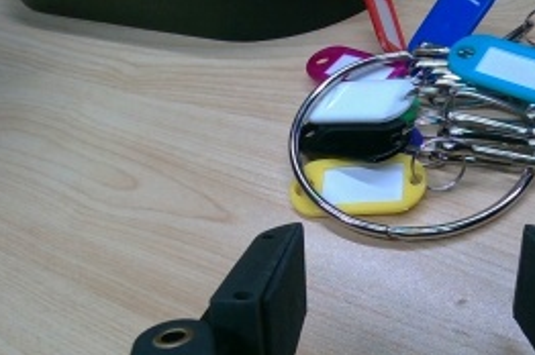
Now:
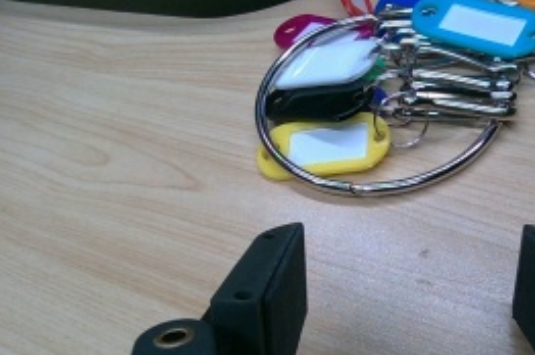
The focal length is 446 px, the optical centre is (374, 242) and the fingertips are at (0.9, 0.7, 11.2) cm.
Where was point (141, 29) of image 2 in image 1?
[169, 49]
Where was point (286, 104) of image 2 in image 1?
[319, 138]
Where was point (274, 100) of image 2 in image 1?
[307, 133]
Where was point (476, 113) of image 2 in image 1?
[514, 161]
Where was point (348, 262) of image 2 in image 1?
[383, 308]
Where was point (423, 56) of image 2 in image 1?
[458, 96]
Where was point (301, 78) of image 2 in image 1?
[334, 113]
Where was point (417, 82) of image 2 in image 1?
[455, 127]
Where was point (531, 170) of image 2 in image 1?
out of view
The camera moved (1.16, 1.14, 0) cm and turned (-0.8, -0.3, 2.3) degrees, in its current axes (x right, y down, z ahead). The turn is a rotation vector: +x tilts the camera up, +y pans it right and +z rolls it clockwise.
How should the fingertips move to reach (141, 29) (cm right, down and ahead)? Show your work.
Match in image 1: (169, 49)
Lens distortion: small
Corrected for the turn = (169, 49) rotated by (0.8, 0.3, -2.3) degrees = (163, 50)
Disparity in x = 163 − 141 = 22 px
Pixels from centre = 163 − 374 = -211 px
Depth = (focal length × move right − pixels from centre × move ahead) ÷ disparity = (446 × 1.16 − (-211) × 0) ÷ 22 = (517.36 − 0) ÷ 22 = 517.36 ÷ 22 = 23.5 cm
Right of the camera ≈ -12.4 cm
Down from the camera ≈ -11.4 cm
From the fingertips = (right, down, depth) − fingertips = (-12.4, -11.4, 23.5) − (0.9, 0.7, 11.2) = (-13.3, -12.1, 12.3) cm
Between the fingers? no
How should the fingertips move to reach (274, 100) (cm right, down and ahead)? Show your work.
Match in image 1: (307, 133)
Lens distortion: small
Corrected for the turn = (307, 133) rotated by (0.8, 0.3, -2.3) degrees = (305, 129)
Disparity in x = 305 − 274 = 31 px
Pixels from centre = 305 − 374 = -69 px
Depth = (focal length × move right − pixels from centre × move ahead) ÷ disparity = (446 × 1.16 − (-69) × 0) ÷ 31 = (517.36 − 0) ÷ 31 = 517.36 ÷ 31 = 16.7 cm
Right of the camera = (x − centre x) × depth ÷ focal length = (274 − 374) × 16.7 ÷ 446 = -3.7 cm
Down from the camera = (y − centre y) × depth ÷ focal length = (100 − 242) × 16.7 ÷ 446 = -5.3 cm
From the fingertips = (right, down, depth) − fingertips = (-3.7, -5.3, 16.7) − (0.9, 0.7, 11.2) = (-4.6, -6.0, 5.5) cm
Between the fingers? no
